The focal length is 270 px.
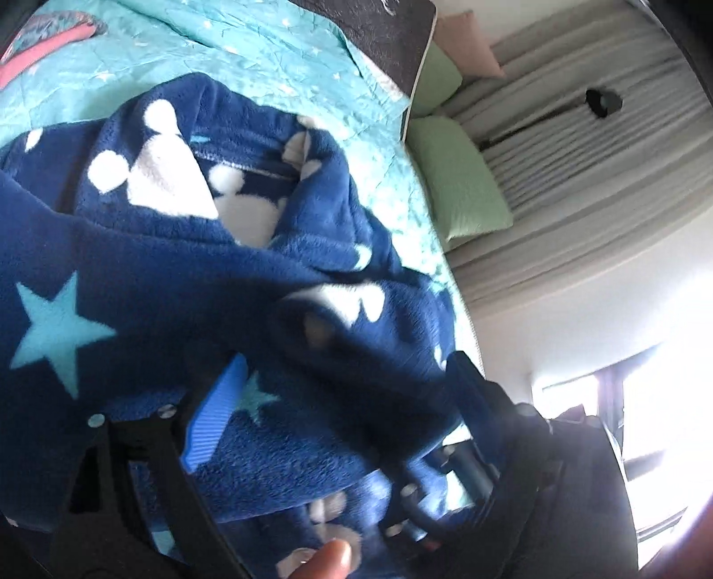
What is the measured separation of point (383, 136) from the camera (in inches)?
25.62

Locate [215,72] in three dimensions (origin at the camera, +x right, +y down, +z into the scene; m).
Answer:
(-0.160, -0.259, 0.232)

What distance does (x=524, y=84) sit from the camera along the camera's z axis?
31.20 inches

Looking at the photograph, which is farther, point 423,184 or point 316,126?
point 423,184

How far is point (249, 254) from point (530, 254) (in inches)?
44.62

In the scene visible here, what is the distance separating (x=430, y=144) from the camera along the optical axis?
926 millimetres

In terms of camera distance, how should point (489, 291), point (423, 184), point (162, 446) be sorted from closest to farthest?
point (162, 446)
point (423, 184)
point (489, 291)

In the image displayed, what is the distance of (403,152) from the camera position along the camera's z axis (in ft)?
2.455

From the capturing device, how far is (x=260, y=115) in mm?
194

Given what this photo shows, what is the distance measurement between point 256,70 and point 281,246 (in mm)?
352

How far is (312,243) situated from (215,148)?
10.7cm

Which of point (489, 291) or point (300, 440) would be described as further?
point (489, 291)

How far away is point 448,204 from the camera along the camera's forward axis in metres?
0.867

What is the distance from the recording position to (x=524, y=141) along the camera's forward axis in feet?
2.852

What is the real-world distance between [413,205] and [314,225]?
471 millimetres

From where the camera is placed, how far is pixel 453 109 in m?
1.060

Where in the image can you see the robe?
[178,290]

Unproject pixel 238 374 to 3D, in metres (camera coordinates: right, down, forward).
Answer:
(-0.042, 0.035, 0.097)
